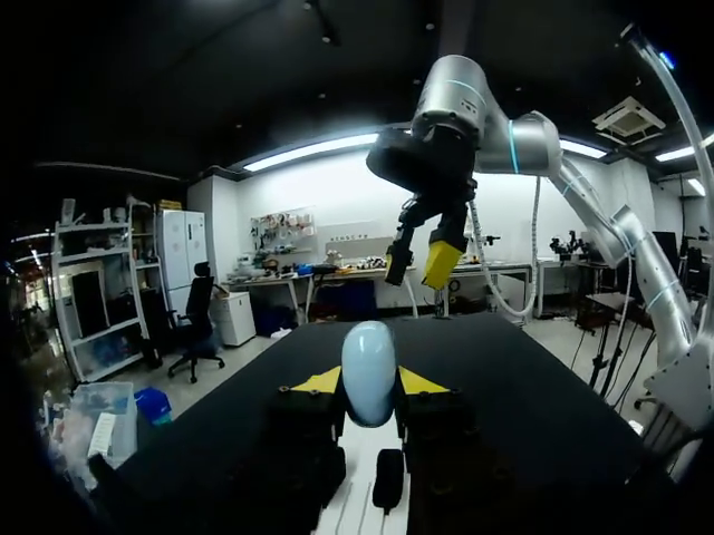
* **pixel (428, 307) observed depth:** 124.7 in.
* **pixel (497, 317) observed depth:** 26.7 in.
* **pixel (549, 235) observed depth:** 105.5 in.
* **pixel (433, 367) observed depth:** 17.3 in.
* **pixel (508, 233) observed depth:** 110.5 in.
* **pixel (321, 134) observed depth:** 106.1 in.
